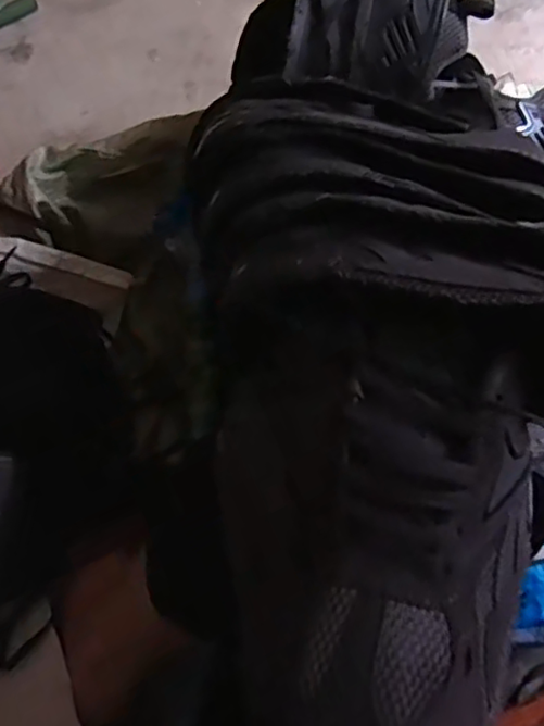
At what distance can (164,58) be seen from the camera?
89.4 cm

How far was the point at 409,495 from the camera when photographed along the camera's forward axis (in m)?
0.298

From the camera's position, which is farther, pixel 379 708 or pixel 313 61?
pixel 313 61

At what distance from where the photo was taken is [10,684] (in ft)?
2.045

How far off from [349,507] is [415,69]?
345 millimetres

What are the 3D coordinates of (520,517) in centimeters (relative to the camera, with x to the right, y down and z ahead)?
(11.8, 7.2, 33.4)

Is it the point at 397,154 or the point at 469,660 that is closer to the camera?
the point at 469,660

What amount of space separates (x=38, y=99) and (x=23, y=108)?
2.4 centimetres

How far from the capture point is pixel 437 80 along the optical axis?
52.5cm

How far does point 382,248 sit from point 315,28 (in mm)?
267

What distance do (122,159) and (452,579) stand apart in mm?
574

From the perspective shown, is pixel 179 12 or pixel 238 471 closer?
pixel 238 471

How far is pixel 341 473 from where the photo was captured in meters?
0.309

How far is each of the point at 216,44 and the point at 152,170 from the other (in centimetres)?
28.8

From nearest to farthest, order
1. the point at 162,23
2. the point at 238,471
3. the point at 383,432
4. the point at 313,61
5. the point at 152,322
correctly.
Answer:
the point at 383,432 → the point at 238,471 → the point at 313,61 → the point at 152,322 → the point at 162,23

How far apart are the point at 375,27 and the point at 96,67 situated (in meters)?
0.521

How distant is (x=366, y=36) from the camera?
19.41 inches

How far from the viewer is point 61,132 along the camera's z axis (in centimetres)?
84.6

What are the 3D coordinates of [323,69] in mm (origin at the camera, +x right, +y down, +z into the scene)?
(39, -226, 501)

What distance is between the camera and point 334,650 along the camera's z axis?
280mm

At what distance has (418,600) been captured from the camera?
0.285 metres

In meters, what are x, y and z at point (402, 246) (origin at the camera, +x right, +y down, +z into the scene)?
(0.064, -0.057, 0.328)

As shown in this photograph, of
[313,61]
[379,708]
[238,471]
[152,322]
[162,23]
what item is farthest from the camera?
[162,23]
